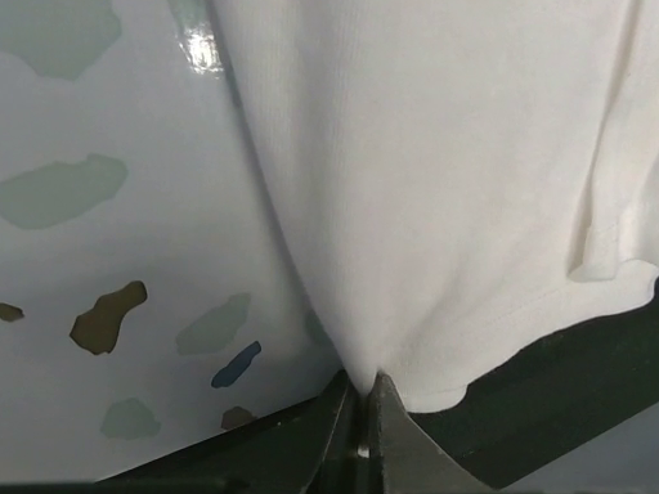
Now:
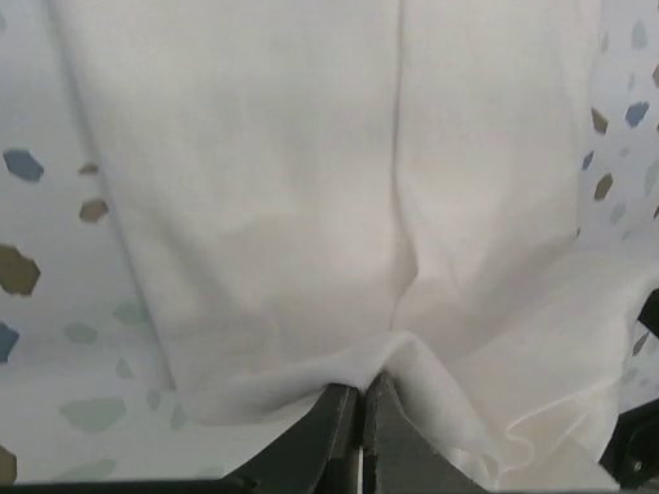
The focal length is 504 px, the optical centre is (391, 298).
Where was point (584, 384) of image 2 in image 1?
out of view
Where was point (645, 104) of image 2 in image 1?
out of view
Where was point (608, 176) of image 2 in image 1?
out of view
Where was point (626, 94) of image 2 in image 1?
out of view
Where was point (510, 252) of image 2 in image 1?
out of view
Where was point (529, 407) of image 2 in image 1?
out of view
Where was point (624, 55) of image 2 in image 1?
out of view
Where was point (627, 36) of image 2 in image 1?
out of view
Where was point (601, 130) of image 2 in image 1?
out of view
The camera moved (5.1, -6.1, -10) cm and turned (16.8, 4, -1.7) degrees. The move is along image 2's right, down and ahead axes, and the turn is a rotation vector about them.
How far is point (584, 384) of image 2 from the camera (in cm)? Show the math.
In image 1: out of view, so can't triangulate
Estimated depth ≈ 17.4 cm
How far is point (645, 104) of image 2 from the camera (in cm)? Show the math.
In image 1: out of view, so can't triangulate
Estimated depth ≈ 27.1 cm
